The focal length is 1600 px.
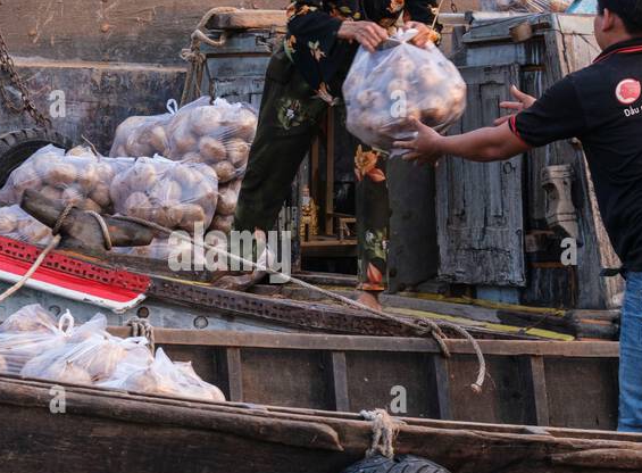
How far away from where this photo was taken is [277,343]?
532 centimetres

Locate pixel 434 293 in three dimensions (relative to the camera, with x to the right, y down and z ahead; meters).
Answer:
(0.45, 0.23, 6.40)

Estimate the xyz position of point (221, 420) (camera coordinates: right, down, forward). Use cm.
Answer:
(-26, 48, 416)

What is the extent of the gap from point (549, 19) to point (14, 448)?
2698 mm

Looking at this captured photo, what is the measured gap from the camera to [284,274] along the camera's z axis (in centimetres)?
622

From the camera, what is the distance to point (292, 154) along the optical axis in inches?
243

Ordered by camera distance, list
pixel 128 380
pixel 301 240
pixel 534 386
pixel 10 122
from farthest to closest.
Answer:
pixel 10 122, pixel 301 240, pixel 534 386, pixel 128 380

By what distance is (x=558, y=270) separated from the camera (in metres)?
5.93

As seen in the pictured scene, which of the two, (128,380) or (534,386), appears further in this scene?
(534,386)

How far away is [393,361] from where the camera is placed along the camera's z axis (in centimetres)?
540

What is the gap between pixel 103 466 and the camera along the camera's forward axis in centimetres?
416

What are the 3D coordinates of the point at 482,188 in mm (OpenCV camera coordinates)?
(610, -182, 6121)

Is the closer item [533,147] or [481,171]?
[533,147]

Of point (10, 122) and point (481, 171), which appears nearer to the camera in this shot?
point (481, 171)

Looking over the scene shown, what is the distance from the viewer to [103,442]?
4.14 meters

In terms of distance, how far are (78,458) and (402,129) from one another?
66.2 inches

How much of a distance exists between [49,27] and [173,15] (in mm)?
733

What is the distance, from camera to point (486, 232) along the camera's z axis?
6.13 metres

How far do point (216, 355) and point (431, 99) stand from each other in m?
1.09

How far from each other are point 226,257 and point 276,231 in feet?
0.83

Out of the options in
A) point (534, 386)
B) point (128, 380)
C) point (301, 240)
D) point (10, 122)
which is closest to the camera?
point (128, 380)

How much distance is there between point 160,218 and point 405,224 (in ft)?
4.18

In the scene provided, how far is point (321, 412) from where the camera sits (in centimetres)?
435
